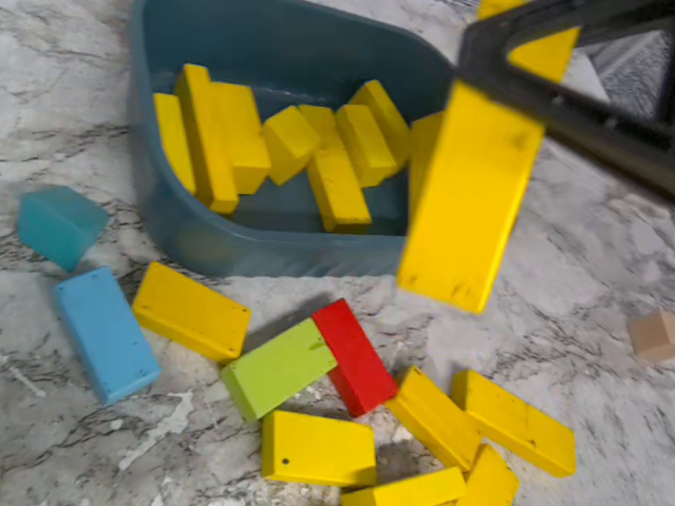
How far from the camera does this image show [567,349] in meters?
0.432

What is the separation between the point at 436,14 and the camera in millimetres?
563

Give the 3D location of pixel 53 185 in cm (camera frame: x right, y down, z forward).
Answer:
(-14.8, -3.3, 25.4)

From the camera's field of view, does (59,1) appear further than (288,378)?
Yes

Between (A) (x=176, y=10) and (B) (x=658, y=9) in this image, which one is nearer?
(B) (x=658, y=9)

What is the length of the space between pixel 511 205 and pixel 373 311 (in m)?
0.161

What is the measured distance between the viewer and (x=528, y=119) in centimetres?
17.9

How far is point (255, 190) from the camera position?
1.031ft

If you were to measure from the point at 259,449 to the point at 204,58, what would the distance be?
22.4 cm

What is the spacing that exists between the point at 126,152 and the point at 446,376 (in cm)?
23.6

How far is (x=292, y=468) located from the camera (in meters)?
0.248

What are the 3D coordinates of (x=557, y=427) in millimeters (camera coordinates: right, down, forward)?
(137, 106, 363)

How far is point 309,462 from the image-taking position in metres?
0.254

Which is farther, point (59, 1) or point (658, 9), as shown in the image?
point (59, 1)

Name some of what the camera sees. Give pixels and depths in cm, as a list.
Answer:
- blue bin (296,31): 34.7 cm
- yellow building blocks (217,137): 28.8 cm
- lime-green block (275,368): 26.6 cm
- long yellow bar (471,195): 19.2 cm
- red block (355,354): 29.9 cm

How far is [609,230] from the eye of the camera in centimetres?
55.0

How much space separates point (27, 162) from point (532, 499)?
348 millimetres

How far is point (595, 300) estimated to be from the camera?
48.3 centimetres
